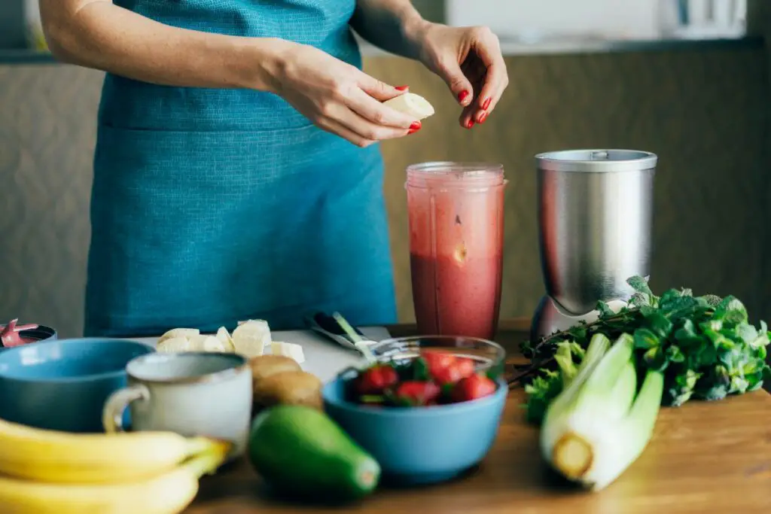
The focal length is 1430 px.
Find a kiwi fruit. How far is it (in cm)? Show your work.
Pixel: (288, 390)
Endpoints: (254, 391), (321, 388)
Size in pixels = √((321 - 254)² + (391 - 388)²) = 67 px
True size ≈ 5.8 cm
Distance from the camera = focal length × true size / size in pixels = 1430 × 5.8 / 67 = 123.8 cm
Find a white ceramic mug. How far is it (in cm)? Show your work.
Pixel: (186, 396)
Endpoints: (110, 396), (251, 396)
Size in pixels = 251 - 110 = 141 px
True size ≈ 11.2 cm
Distance from the camera = focal length × true size / size in pixels = 1430 × 11.2 / 141 = 113.6 cm
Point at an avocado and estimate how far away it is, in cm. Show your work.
Pixel: (310, 456)
Endpoints: (251, 428), (376, 485)
Size in pixels = √((376 - 251)² + (485 - 428)²) = 137 px
True size ≈ 10.7 cm
Distance from the camera = focal length × true size / size in pixels = 1430 × 10.7 / 137 = 111.7 cm
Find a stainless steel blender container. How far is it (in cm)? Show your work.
Pixel: (590, 231)
Endpoints: (566, 328), (611, 150)
Size in pixels = √((611 - 566)² + (328 - 150)²) = 184 px
True size ≈ 20.1 cm
Distance from the camera = focal length × true size / size in pixels = 1430 × 20.1 / 184 = 156.2 cm
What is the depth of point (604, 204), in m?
1.54
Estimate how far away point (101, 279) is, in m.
1.82
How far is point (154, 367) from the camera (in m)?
1.18
